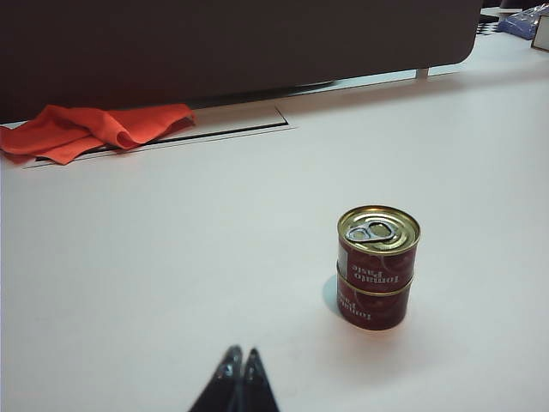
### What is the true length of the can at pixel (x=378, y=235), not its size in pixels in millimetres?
88 mm

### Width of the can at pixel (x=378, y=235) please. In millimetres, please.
49 mm

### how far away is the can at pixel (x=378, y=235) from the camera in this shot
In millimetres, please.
255 mm

